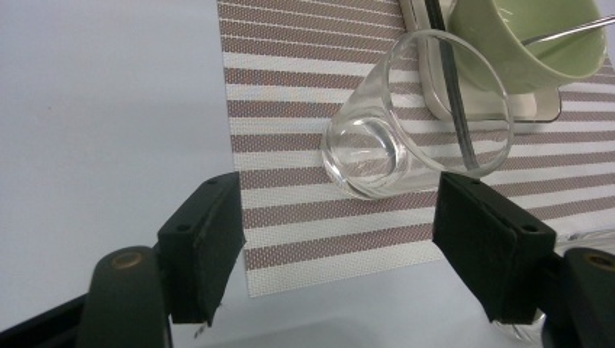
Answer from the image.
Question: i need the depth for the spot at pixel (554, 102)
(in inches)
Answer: Approximately 11 in.

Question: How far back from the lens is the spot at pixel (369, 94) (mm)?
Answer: The camera is 143 mm from the spot at pixel (369, 94).

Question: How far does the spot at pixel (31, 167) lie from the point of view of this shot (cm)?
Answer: That's 15 cm.

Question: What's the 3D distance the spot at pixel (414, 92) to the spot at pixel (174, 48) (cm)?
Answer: My estimate is 17 cm.

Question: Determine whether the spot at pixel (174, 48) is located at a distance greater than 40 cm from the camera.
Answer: Nope

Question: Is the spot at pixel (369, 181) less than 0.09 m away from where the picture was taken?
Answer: Nope

